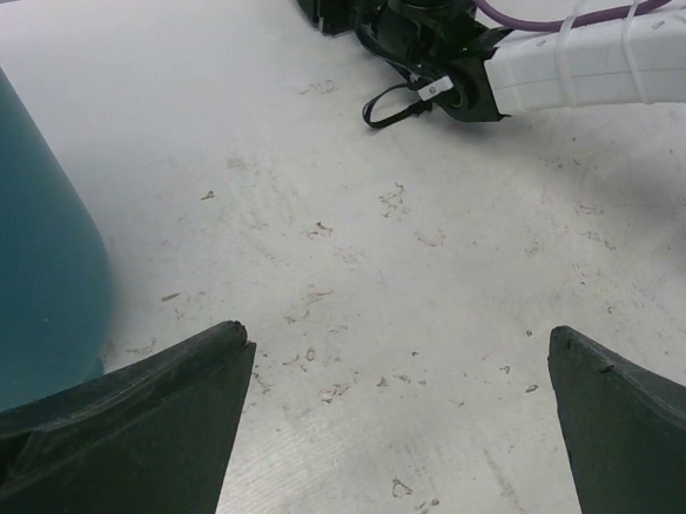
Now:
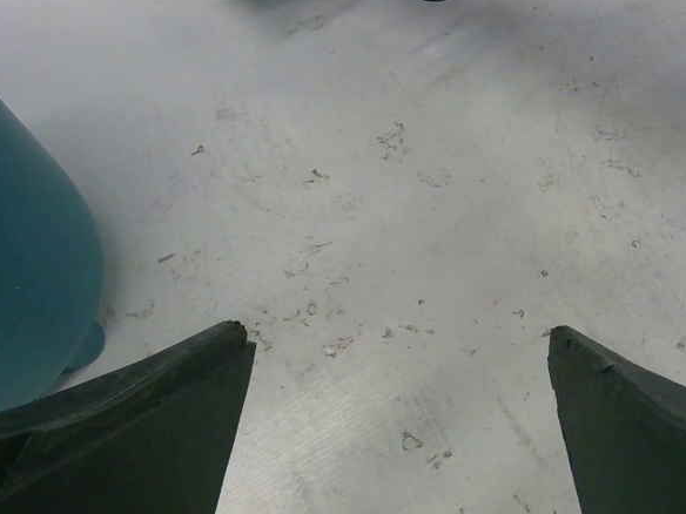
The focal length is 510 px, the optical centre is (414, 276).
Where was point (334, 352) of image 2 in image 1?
[330, 398]
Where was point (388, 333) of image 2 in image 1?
[382, 382]
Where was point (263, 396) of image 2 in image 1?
[259, 437]
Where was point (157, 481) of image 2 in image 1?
on the gripper
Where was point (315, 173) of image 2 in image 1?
[319, 225]
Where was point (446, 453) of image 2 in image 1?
[434, 501]
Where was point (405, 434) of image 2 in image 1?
[395, 481]
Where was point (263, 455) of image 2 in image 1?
[256, 497]
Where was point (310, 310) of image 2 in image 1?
[309, 356]
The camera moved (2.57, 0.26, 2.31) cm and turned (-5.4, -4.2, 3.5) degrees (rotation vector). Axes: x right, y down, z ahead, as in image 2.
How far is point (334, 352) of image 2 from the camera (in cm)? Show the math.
Match in image 1: (330, 398)
Lens distortion: small
Without the rotation = (330, 398) rotated by (5.4, 4.2, -3.5) degrees = (375, 351)
Shift in x = 375 − 334 = 41 px
Pixels from centre = 375 − 414 = -39 px
Depth = (focal length × move right − pixels from centre × move ahead) / shift = (510 × 2.57 − (-39) × 2.31) / 41 = (1310.7 − (-90.09)) / 41 = 1400.79 / 41 = 34.2 cm
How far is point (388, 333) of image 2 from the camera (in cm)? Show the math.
Match in image 1: (382, 382)
Lens distortion: small
Without the rotation = (382, 382) rotated by (5.4, 4.2, -3.5) degrees = (425, 333)
Shift in x = 425 − 388 = 37 px
Pixels from centre = 425 − 414 = 11 px
Depth = (focal length × move right − pixels from centre × move ahead) / shift = (510 × 2.57 − 11 × 2.31) / 37 = (1310.7 − 25.41) / 37 = 1285.29 / 37 = 34.7 cm
